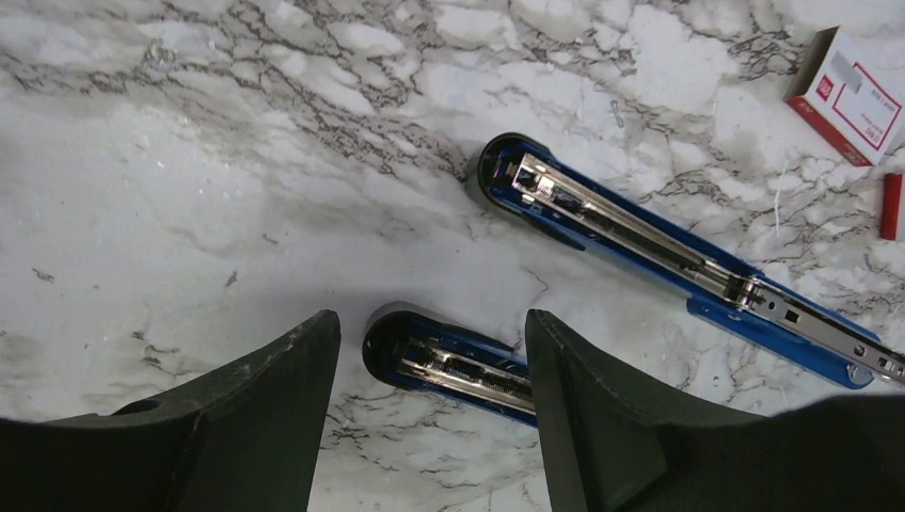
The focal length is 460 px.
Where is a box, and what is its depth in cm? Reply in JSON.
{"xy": [843, 96], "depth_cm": 23.1}
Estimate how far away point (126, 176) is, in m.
0.151
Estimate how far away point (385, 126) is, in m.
0.175
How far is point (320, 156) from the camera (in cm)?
16.9
